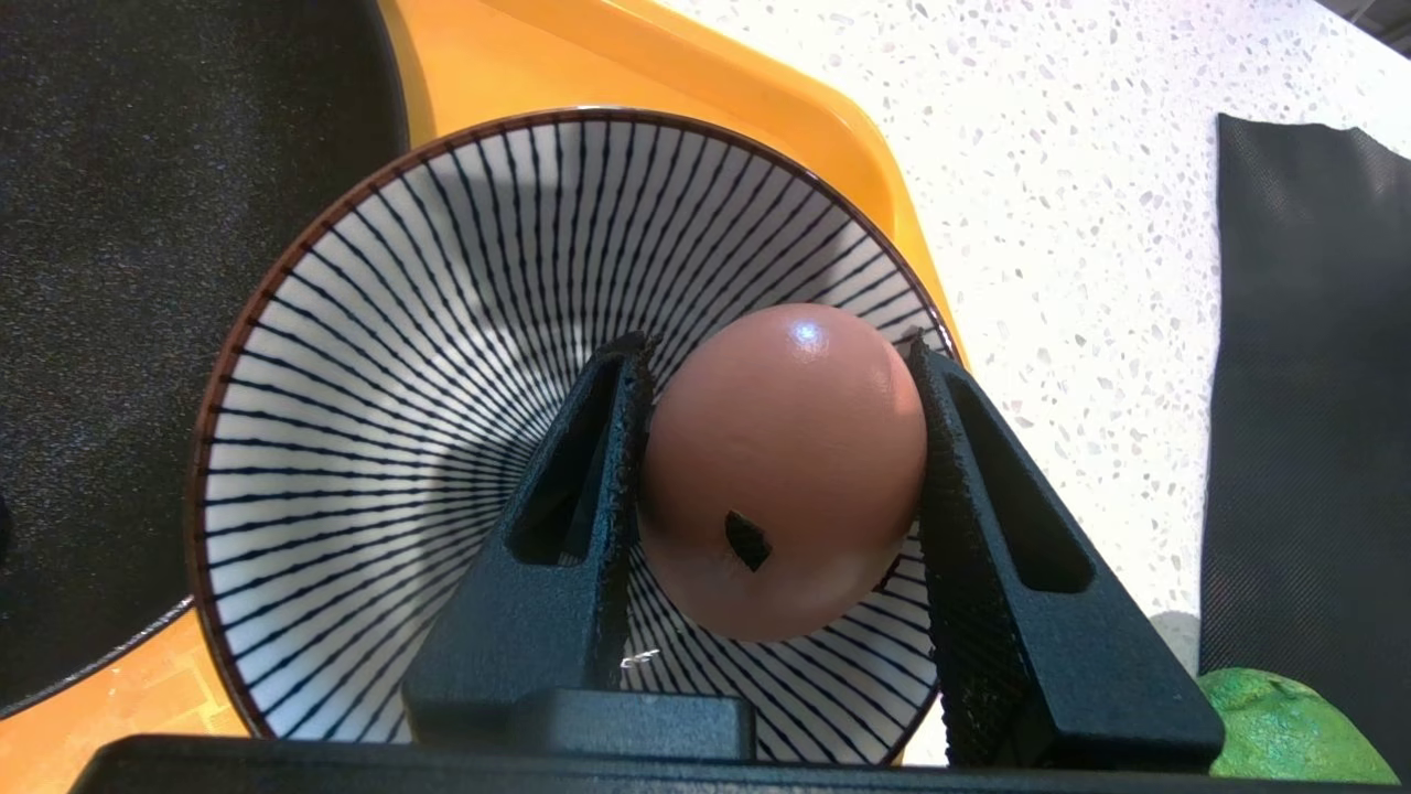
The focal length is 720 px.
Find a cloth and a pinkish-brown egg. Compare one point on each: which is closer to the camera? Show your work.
Cloth: at (1312, 387), depth ≈ 23.6 cm
Pinkish-brown egg: at (783, 473), depth ≈ 9.5 cm
Depths: 9.5 < 23.6
Closer to the camera: pinkish-brown egg
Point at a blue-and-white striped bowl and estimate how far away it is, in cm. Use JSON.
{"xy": [419, 387], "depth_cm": 12.4}
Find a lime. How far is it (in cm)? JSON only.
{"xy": [1285, 728], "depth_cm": 16.2}
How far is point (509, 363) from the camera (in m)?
0.138
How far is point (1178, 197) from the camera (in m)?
0.231
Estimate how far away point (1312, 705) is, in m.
0.167
